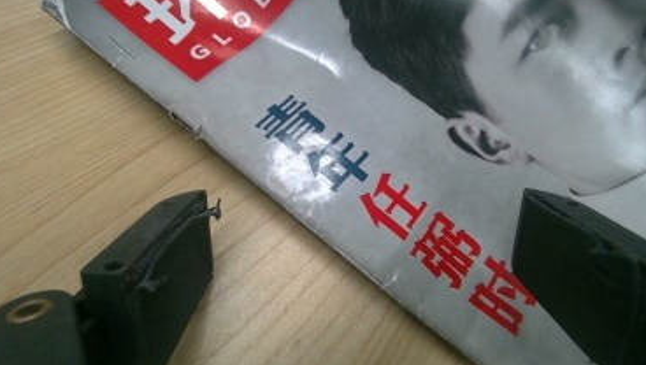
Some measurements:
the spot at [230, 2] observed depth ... 13.0 centimetres
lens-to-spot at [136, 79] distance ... 12.4 centimetres
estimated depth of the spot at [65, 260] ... 9.7 centimetres
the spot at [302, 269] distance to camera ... 10.7 centimetres
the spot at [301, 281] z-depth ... 10.5 centimetres
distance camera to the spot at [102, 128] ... 12.0 centimetres
